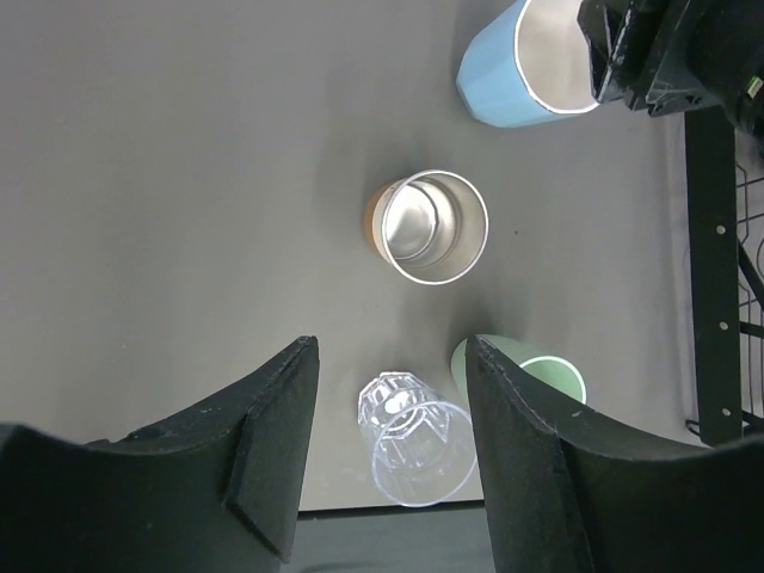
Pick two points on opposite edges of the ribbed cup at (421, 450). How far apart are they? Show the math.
Actual size ≈ 11.1 cm
Endpoints: (401, 373), (436, 502)
Size in the image = √((436 − 401)² + (502 − 373)²) = 134 px
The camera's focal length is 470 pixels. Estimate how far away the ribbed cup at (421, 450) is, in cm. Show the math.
Distance = focal length × actual size ÷ size in the image = 470 × 11.1 ÷ 134 = 38.9 cm
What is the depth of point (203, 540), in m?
0.066
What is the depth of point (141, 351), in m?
0.356
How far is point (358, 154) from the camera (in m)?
0.374
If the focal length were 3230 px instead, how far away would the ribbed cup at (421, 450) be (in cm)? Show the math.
Distance = focal length × actual size ÷ size in the image = 3230 × 11.1 ÷ 134 = 267.6 cm
